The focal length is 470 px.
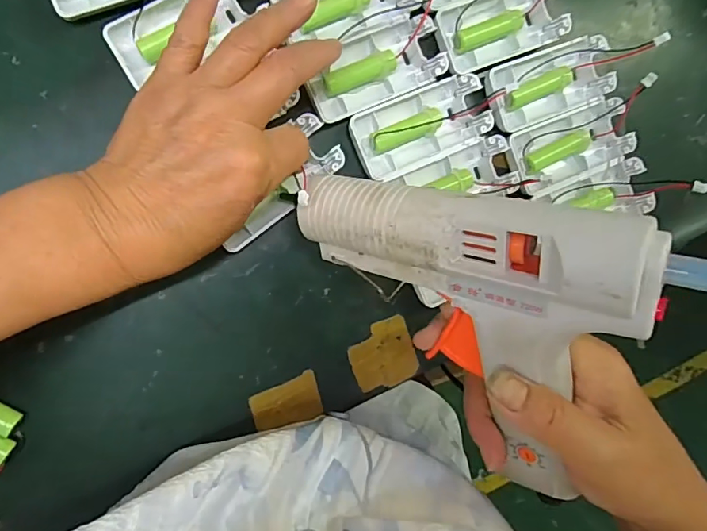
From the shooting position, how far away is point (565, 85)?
332 mm

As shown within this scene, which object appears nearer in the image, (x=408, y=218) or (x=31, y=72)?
(x=408, y=218)

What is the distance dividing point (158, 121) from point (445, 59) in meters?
0.194

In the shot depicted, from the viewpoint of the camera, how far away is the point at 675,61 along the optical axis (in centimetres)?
36.6

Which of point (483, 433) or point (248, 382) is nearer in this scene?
point (483, 433)

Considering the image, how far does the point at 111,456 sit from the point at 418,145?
28.1 cm

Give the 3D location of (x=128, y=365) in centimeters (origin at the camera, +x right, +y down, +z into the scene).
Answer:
(-14.1, 6.2, 29.1)

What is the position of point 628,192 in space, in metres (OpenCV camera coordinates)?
(0.194, -0.053, 0.351)

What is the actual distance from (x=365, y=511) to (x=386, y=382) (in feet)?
0.280

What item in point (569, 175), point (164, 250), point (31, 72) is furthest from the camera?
point (569, 175)

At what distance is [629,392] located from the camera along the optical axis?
9.48 inches

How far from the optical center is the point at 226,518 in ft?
0.751

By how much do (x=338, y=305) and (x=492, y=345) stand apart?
11.1 cm

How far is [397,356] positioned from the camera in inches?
13.03

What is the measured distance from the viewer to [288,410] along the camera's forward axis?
316 millimetres

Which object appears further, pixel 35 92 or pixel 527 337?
pixel 35 92

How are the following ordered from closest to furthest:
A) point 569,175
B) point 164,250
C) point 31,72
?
1. point 164,250
2. point 31,72
3. point 569,175

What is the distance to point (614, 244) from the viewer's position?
0.178m

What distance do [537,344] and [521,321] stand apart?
13 millimetres

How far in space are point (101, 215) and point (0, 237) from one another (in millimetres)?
39

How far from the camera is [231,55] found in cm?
21.0

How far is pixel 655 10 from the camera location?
357mm

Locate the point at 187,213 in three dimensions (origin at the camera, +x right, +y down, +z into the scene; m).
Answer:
(-0.076, -0.024, 0.211)
